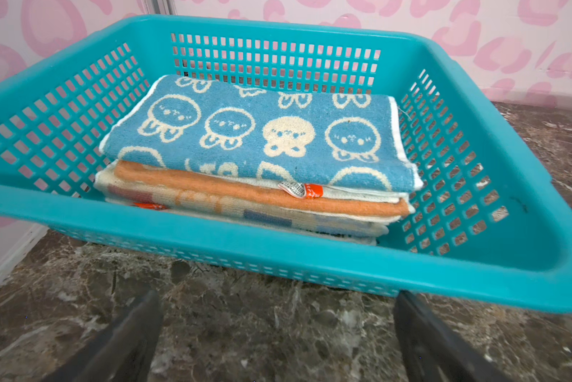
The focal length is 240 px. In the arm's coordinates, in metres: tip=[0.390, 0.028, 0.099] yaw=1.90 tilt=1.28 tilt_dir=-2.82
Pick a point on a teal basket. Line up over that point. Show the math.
Teal basket: at (275, 249)
Where the gripper would land: (269, 360)
Offset right in the picture ≈ 0.001 m
Offset up in the picture ≈ 0.015 m
Picture right, in the arm's axes = (cos(yaw), sin(yaw)) = (cos(1.90), sin(1.90)) = (-0.323, 0.946)
Picture up, in the arm's axes = (-sin(yaw), cos(yaw)) = (-0.946, -0.323)
Move = offset right × picture right + offset up × picture up = 0.001 × (-0.323, 0.946) + 0.015 × (-0.946, -0.323) = (-0.015, -0.004) m
Goal = tip + move = (0.390, 0.028) + (-0.015, -0.004) = (0.375, 0.024) m
Distance to move = √((-0.015)² + (-0.004)²) = 0.016 m
Lined up before moving (within 0.02 m)? 0.016 < 0.02, so yes
